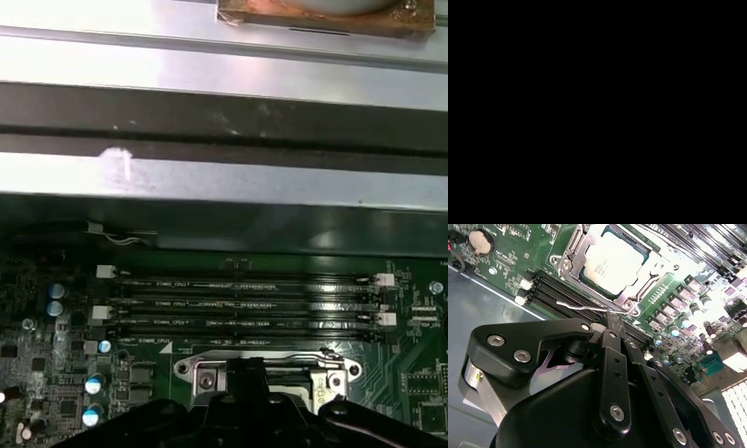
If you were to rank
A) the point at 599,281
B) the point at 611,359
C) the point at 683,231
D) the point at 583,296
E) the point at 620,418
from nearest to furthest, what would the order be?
the point at 620,418, the point at 611,359, the point at 683,231, the point at 599,281, the point at 583,296

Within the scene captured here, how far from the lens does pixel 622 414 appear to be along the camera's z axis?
6.3 cm

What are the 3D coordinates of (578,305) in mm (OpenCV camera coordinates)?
(-19, -31, 196)

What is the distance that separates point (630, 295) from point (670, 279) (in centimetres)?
3.8

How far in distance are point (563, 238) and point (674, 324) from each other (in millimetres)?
136

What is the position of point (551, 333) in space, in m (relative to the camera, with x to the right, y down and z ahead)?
(-0.023, -0.001, 0.092)

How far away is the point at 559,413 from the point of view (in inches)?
2.41

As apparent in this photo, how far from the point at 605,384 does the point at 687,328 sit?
0.509 ft

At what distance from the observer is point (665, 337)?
205 mm

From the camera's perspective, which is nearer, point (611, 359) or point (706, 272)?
point (611, 359)

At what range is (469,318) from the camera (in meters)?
0.162

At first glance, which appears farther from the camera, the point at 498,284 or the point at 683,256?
the point at 498,284

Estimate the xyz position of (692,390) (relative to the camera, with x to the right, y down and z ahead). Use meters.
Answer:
(0.111, 0.065, 0.212)

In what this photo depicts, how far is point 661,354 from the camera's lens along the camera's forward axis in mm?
220

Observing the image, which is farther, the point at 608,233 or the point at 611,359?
the point at 608,233

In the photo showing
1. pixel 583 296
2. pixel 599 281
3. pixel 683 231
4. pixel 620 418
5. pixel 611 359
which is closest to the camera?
pixel 620 418

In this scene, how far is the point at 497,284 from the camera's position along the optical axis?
7.85 inches

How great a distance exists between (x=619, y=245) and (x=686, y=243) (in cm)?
5.3

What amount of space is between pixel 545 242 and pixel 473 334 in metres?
0.126

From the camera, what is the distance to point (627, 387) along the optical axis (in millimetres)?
77

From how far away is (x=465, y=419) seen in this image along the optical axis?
11.6cm

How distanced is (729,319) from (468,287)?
26.1 cm

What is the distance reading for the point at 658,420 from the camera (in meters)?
0.068
